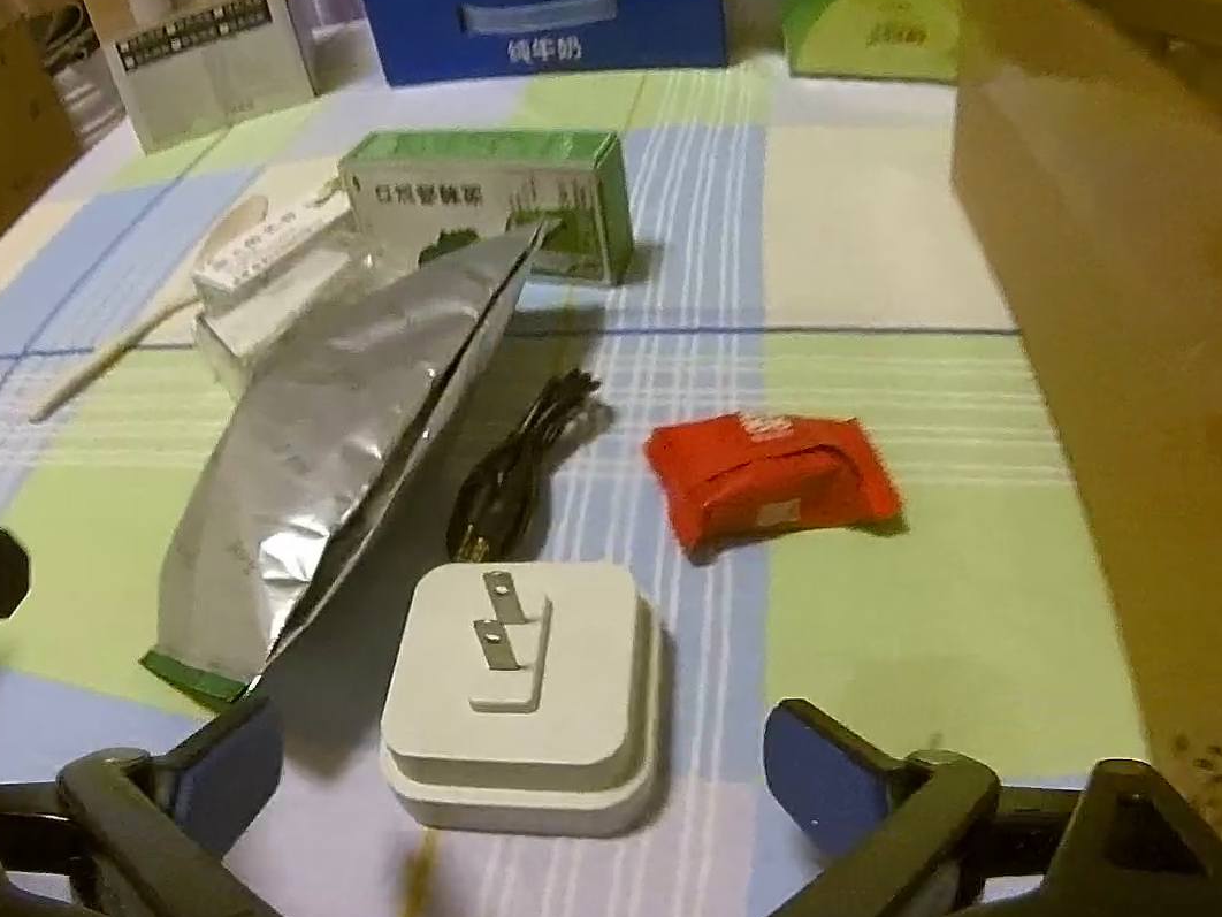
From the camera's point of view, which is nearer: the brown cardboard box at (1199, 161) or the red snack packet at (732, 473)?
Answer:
brown cardboard box
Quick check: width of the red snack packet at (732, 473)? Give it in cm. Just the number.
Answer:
3.5
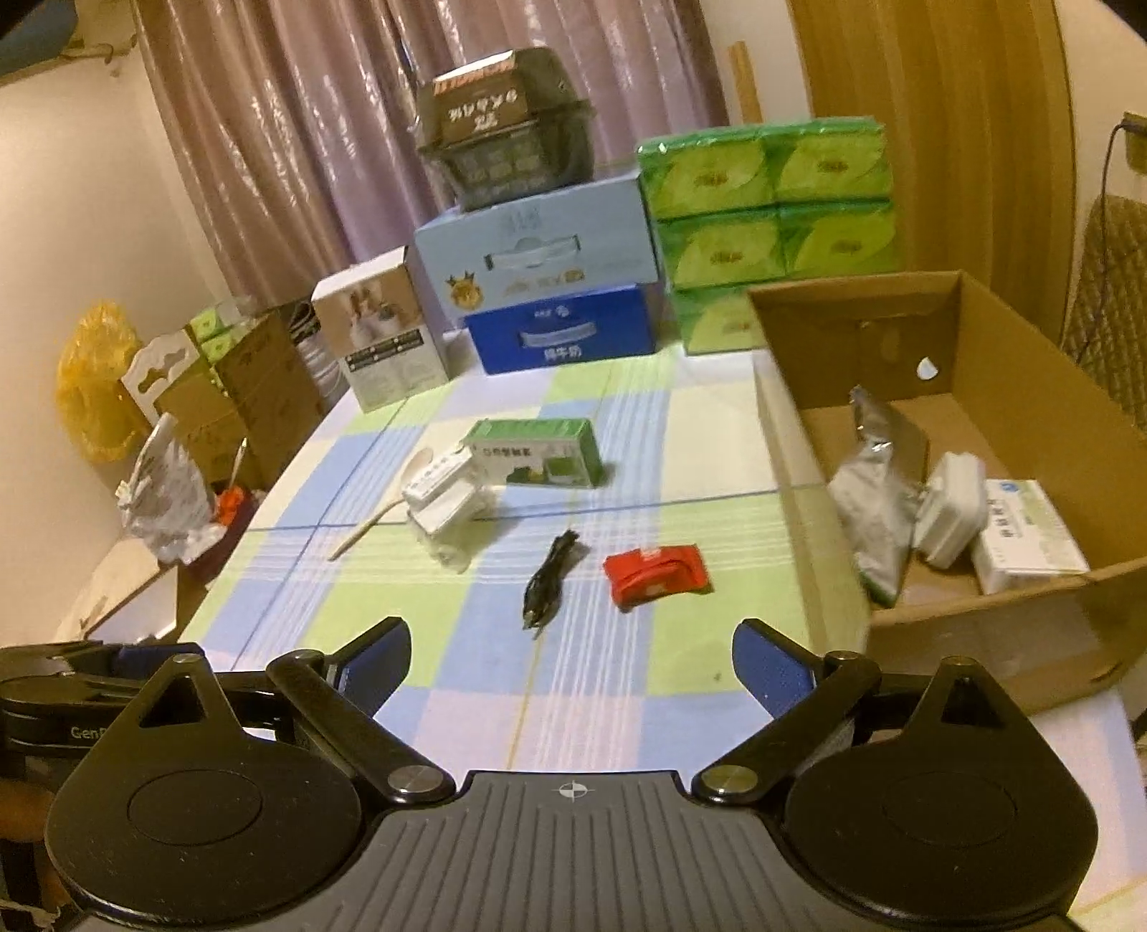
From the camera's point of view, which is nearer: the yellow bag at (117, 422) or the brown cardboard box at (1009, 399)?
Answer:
brown cardboard box
